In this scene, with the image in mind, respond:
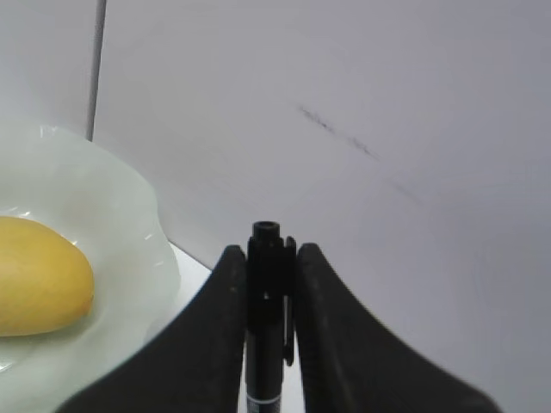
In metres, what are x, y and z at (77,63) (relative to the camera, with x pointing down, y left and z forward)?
(-0.080, 0.124, 0.266)

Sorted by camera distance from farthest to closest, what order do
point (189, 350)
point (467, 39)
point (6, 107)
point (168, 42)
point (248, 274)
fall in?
point (6, 107) → point (168, 42) → point (467, 39) → point (248, 274) → point (189, 350)

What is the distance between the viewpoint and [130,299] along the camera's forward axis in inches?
9.99

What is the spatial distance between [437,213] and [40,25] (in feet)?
0.85

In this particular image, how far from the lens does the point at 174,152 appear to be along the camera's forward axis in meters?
0.27

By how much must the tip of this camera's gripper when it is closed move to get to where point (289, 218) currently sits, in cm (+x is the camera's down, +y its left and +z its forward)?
(-0.8, -0.9, 14.1)

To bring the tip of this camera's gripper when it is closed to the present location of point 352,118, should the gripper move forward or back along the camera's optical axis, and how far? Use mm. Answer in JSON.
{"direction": "forward", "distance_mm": 84}

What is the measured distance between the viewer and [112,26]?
0.780 ft

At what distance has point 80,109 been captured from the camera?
29.0 centimetres

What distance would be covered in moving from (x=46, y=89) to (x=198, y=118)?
0.12 meters

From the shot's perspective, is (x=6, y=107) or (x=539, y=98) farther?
(x=6, y=107)

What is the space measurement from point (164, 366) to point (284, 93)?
167 millimetres

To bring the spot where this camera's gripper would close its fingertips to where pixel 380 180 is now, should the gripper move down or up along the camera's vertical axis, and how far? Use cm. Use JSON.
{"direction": "up", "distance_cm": 3.1}

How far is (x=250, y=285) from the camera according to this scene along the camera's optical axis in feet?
0.37

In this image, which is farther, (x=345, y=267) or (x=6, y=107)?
(x=6, y=107)

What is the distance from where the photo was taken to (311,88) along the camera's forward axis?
0.21 metres

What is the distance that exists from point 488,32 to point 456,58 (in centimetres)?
1.4

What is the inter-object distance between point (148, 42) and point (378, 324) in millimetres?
207

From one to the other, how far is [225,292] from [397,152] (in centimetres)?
13.9

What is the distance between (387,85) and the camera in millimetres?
189

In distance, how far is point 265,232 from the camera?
0.11 m

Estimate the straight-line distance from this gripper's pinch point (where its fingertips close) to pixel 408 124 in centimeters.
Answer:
11.1

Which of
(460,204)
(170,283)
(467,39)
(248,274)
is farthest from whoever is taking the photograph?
(170,283)

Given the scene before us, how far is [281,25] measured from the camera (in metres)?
0.20

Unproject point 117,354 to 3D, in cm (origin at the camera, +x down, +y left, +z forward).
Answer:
(8.7, 8.5, 22.8)

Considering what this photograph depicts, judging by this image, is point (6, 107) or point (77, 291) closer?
point (77, 291)

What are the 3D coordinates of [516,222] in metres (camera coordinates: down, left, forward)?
(0.015, -0.111, 0.199)
